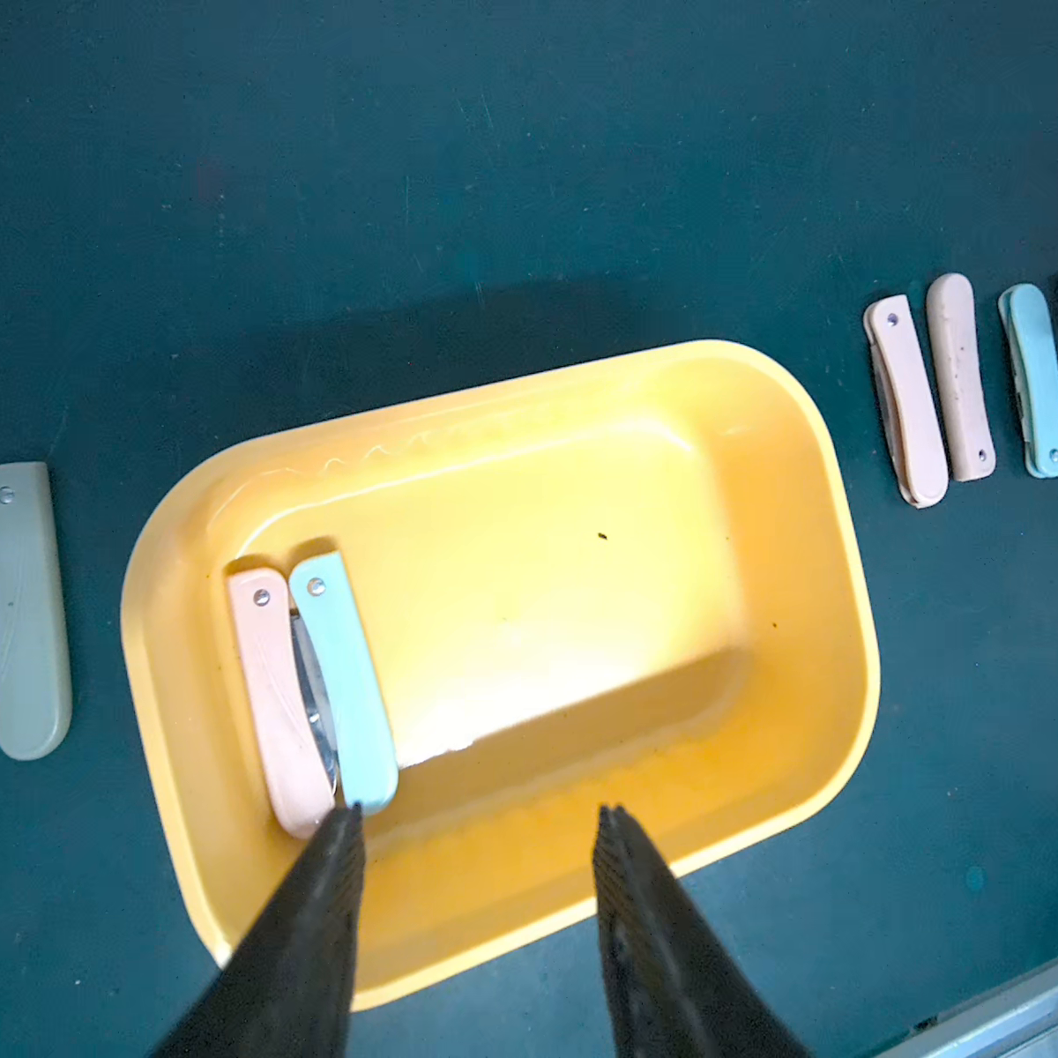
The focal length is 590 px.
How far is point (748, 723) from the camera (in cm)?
24.5
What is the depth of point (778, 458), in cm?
22.3
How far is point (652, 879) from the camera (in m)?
0.075
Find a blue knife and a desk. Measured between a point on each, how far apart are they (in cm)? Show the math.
Blue knife: pixel (344, 686), depth ≈ 22.8 cm
Desk: pixel (472, 183), depth ≈ 25.5 cm
Offset in the image plane ≈ 20.1 cm
Depth offset = 25.5 - 22.8 = 2.7 cm
Distance = sqrt(offset in the image plane^2 + depth offset^2) = sqrt(20.1^2 + 2.7^2) = 20.3 cm
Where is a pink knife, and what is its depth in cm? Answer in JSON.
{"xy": [278, 697], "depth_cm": 22.2}
